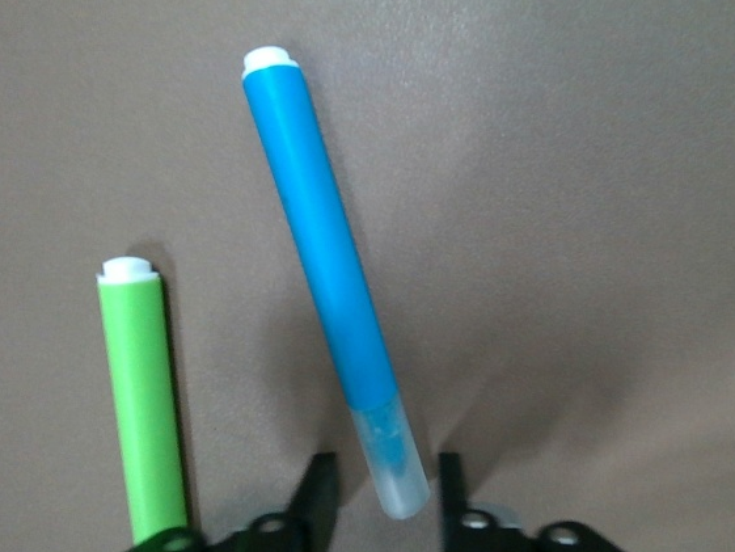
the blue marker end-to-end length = 13 centimeters
